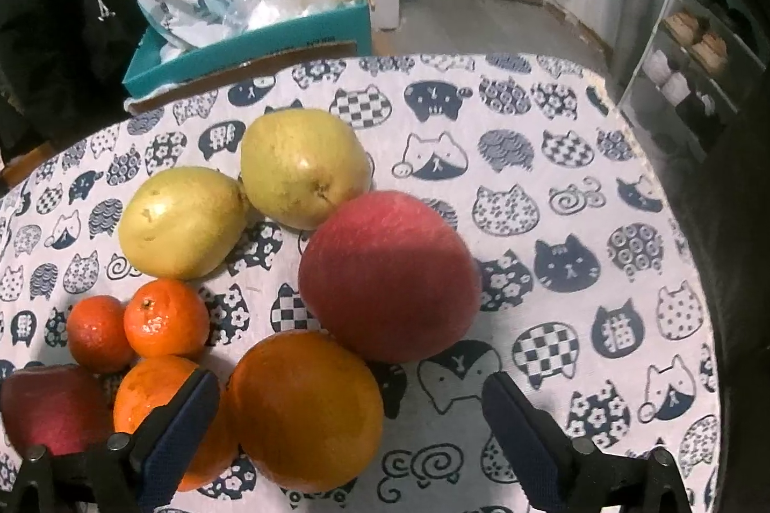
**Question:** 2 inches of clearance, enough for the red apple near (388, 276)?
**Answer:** no

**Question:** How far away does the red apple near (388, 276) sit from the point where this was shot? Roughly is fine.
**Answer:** approx. 11 centimetres

